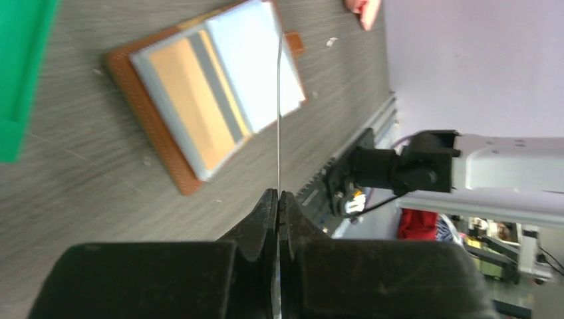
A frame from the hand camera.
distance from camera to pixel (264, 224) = 3.7 inches.
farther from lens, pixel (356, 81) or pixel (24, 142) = Pixel (356, 81).
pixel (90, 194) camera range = 6.1 inches.
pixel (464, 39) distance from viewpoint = 22.4 inches.
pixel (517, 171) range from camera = 13.0 inches.
